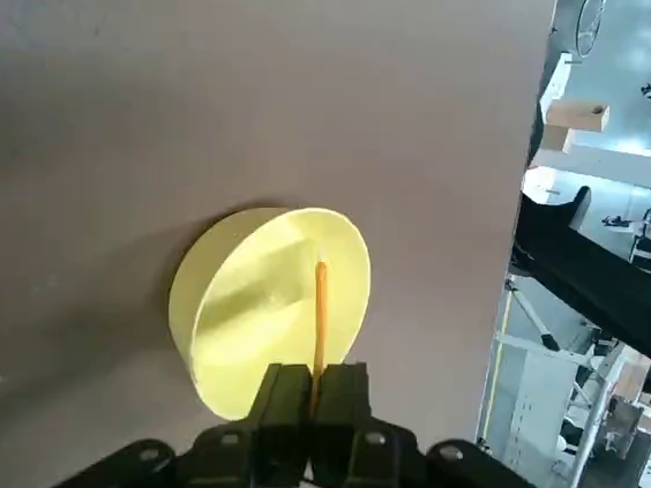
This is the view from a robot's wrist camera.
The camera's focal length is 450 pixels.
| shallow round yellow bowl pixel | 245,314 |
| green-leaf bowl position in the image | no green-leaf bowl visible |
| camera-to-point at 618,370 distance | 204.3 cm |
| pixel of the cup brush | not visible |
